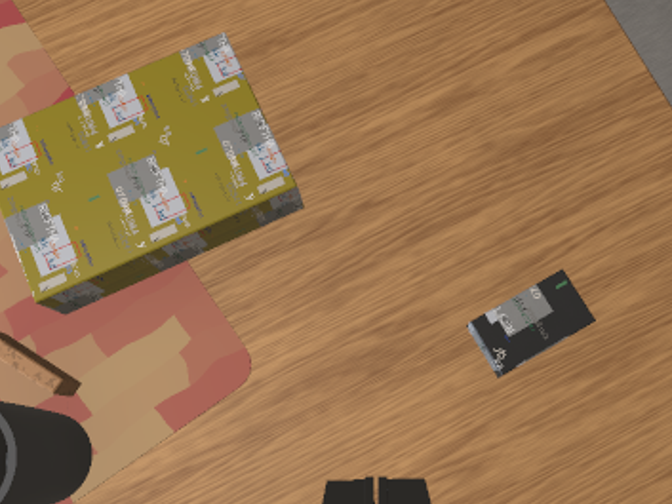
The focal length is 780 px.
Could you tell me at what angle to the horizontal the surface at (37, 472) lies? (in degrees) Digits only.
88
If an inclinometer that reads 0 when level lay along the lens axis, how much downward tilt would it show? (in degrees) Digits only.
76
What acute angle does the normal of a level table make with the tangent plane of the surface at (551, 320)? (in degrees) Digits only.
90
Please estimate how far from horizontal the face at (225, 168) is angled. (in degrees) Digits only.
0
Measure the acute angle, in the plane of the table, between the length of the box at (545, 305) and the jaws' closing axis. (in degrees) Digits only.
28
